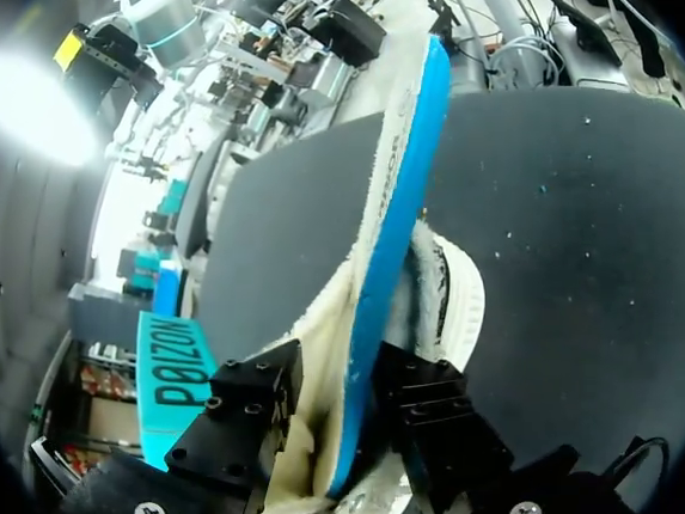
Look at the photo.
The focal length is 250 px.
the surface at 169,386/the surface at 326,127 closer to camera:
The surface at 169,386.
estimated 3D distance, the surface at 169,386 to the surface at 536,122:
0.502 m.
farthest of the surface at 224,169 and the surface at 536,122:
The surface at 224,169.
distance camera to the surface at 151,359:
0.311 m.
camera range to the surface at 202,182:
1.097 m.
measured distance the surface at 326,127 to the surface at 224,169:
0.864 m.
lens-to-surface at 500,246 distance:
0.126 m.
